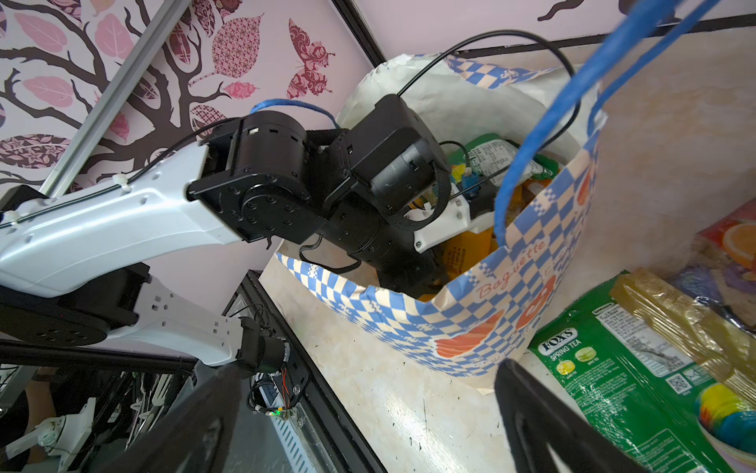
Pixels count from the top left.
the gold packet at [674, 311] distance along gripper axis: 12.4cm.
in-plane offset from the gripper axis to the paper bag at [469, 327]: Right: 6.8cm, down: 4.9cm.
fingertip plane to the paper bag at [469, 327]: 7.0cm.
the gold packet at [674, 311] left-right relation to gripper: Right.
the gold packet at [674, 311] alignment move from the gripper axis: Right: 27.8cm, down: 8.4cm.
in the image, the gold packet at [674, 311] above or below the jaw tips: Above.
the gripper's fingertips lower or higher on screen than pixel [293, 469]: Higher.
